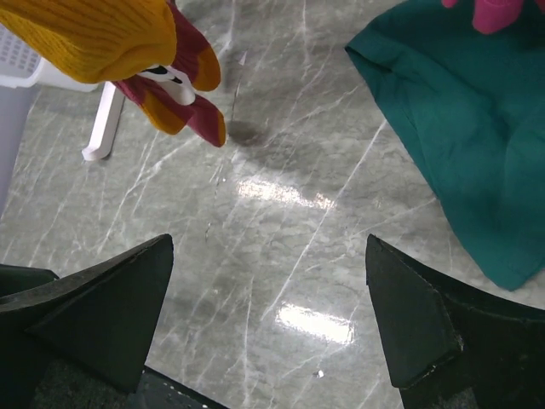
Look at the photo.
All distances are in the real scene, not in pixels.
Work out how far the spot at pixel 132,331 is from the spot at pixel 370,67. Reply in plain English.
Answer:
My estimate is 341 millimeters.
How far is the spot at pixel 370,67 from where the picture was taken? Reply in plain English.
Answer:
Estimated at 355 millimeters.
How far into the scene is the spot at pixel 279,243, counting from the camera? Reply in plain English.
Answer:
375 millimeters.
I need to know if the spot at pixel 132,331 is closer than 80 millimeters to the camera. Answer yes or no.
Answer:
No
How far away does the spot at pixel 226,53 sit from the point where this was shot? Reply in plain English.
Answer:
456 millimeters, roughly.
How do the spot at pixel 516,28 and the spot at pixel 179,140 compare, which is closer to the camera? Reply in plain English.
Answer:
The spot at pixel 516,28, by the look of it.
